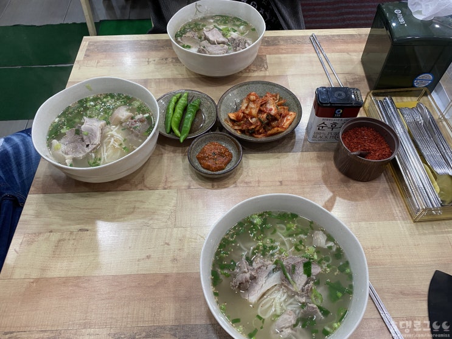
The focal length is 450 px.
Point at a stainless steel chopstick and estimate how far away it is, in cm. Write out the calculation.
Position in the image: (324, 54)
Edges: (311, 34), (340, 86)
Apparent size = √((340 − 311)² + (86 − 34)²) = 60 px
Actual size ≈ 11.5 cm
Depth = focal length × actual size ÷ apparent size = 450 × 11.5 ÷ 60 = 86.2 cm
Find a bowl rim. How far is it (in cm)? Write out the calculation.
Position in the image: (73, 89)
Edges: (31, 139), (157, 105)
Apparent size = √((157 − 31)² + (139 − 105)²) = 131 px
Actual size ≈ 20.1 cm
Depth = focal length × actual size ÷ apparent size = 450 × 20.1 ÷ 131 = 69.0 cm
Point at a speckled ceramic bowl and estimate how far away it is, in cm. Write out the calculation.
Position in the image: (261, 90)
Edges: (218, 105), (300, 107)
Apparent size = √((300 − 218)² + (107 − 105)²) = 82 px
Actual size ≈ 13.8 cm
Depth = focal length × actual size ÷ apparent size = 450 × 13.8 ÷ 82 = 75.7 cm
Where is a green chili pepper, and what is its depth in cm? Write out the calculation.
Position in the image: (179, 113)
Edges: (174, 133), (185, 92)
Apparent size = √((185 − 174)² + (133 − 92)²) = 42 px
Actual size ≈ 7.0 cm
Depth = focal length × actual size ÷ apparent size = 450 × 7.0 ÷ 42 = 75.0 cm
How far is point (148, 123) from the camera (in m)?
0.710
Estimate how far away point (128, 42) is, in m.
0.895
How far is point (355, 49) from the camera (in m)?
0.867
